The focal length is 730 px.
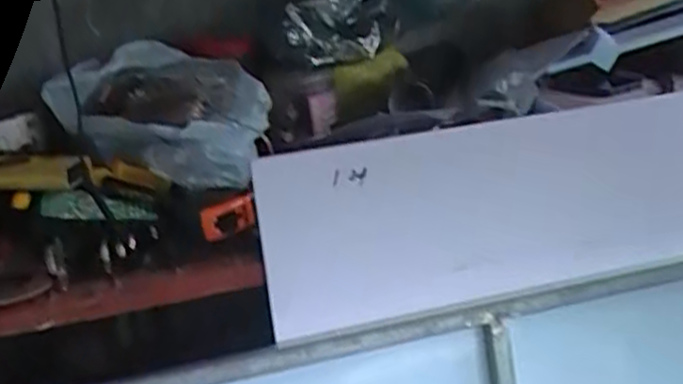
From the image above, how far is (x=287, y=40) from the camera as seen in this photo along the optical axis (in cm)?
93.1

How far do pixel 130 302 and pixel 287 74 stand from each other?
39.5 centimetres

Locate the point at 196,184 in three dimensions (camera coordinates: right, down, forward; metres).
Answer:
(-0.156, -0.008, 0.785)

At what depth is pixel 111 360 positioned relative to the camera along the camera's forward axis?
81.7cm

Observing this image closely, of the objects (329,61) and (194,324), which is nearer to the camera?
(194,324)

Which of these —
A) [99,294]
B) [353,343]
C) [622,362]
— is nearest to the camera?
[99,294]

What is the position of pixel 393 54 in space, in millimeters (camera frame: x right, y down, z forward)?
(70, -185, 984)

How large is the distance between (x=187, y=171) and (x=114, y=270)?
0.478ft

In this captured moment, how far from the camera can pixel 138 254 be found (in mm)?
703

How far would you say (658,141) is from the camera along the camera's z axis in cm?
79.7

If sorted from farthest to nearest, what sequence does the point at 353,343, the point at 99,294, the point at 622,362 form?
the point at 622,362
the point at 353,343
the point at 99,294

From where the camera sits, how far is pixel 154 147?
82.1 centimetres

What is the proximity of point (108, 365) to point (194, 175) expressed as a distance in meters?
0.237

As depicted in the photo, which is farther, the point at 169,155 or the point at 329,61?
the point at 329,61

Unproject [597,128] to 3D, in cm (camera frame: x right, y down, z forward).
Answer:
(25.6, -6.3, 73.0)

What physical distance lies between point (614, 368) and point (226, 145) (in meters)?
0.492

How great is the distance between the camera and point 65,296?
657mm

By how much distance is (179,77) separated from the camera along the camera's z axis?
86.9cm

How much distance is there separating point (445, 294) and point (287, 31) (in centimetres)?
38.0

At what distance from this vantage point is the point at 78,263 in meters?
0.704

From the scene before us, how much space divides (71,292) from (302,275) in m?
0.316

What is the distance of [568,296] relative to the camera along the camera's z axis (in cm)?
75.3
